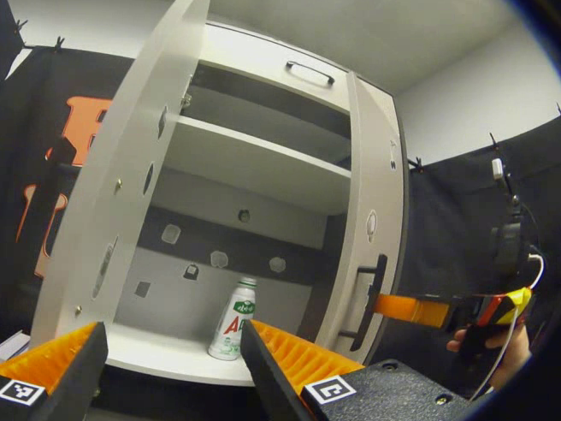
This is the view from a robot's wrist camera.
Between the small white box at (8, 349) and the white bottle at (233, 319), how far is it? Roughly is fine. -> 432 mm
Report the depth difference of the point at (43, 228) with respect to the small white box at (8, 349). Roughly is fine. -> 334 mm
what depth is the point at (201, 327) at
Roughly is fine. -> 603 mm
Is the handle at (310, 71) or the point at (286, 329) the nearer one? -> the handle at (310, 71)
